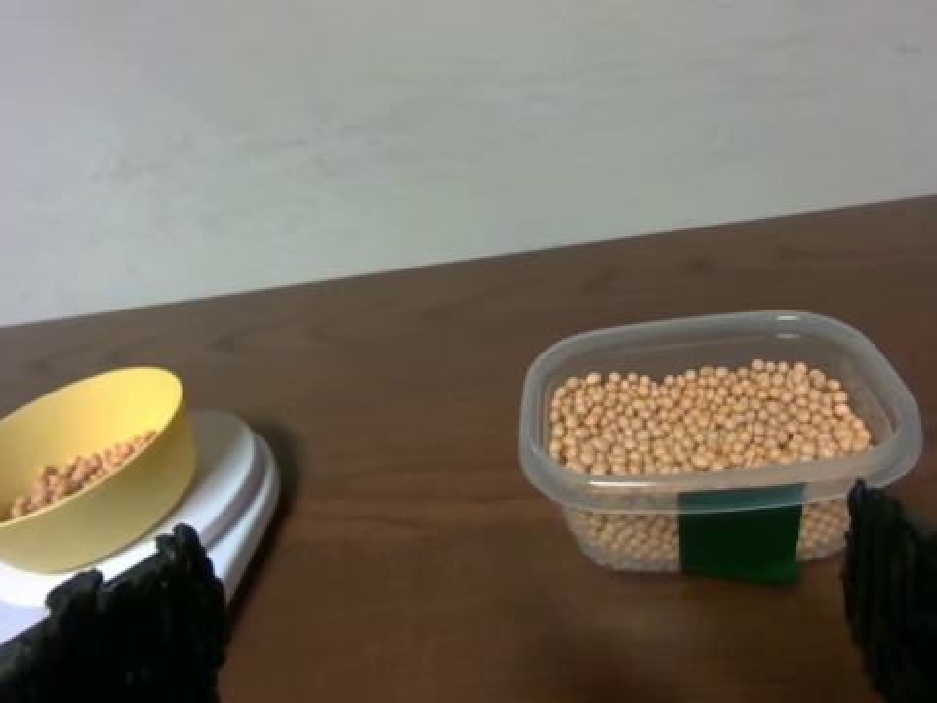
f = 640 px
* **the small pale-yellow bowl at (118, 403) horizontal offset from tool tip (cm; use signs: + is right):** -23
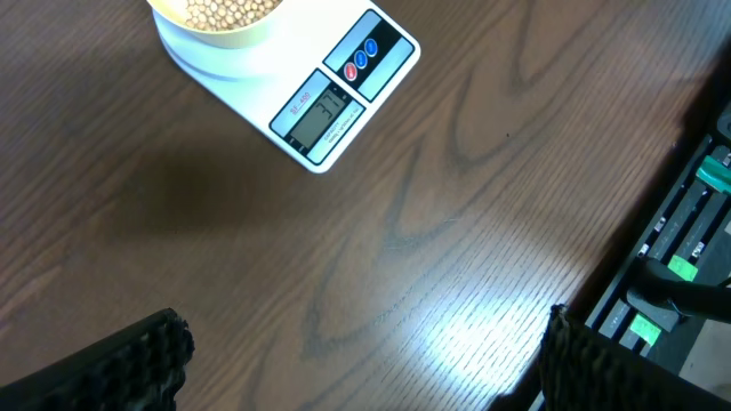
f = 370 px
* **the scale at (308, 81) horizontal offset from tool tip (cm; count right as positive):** -5
